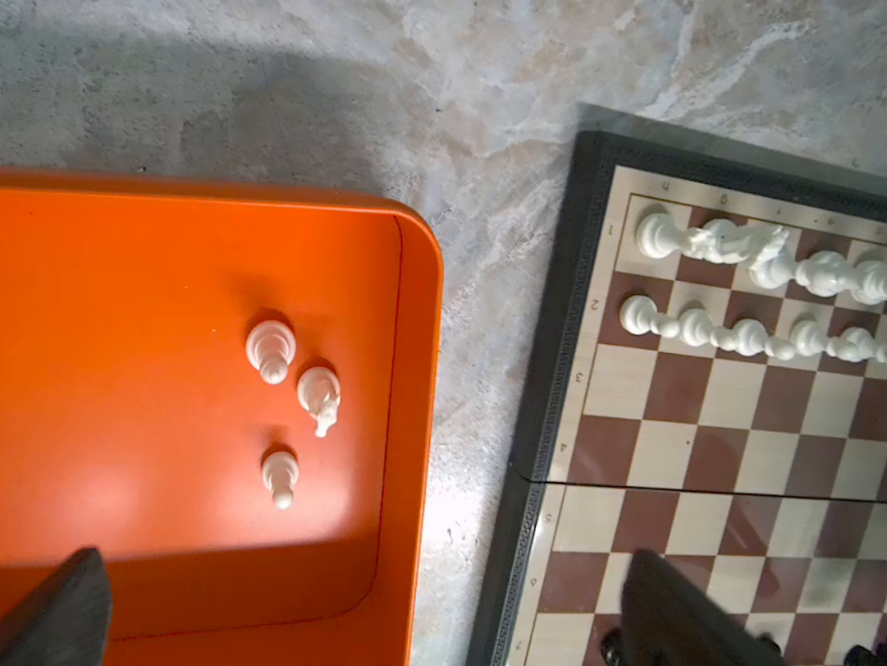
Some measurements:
- If you kept only the pixel columns with index above width / 2, would the part of the board seen at <798, 475> still be visible?
Options: yes | no
- yes
- Sorting the image centre and the board seen at <798, 475> by x descending, which comes first, the centre or the object?
Options: the object | the centre
- the object
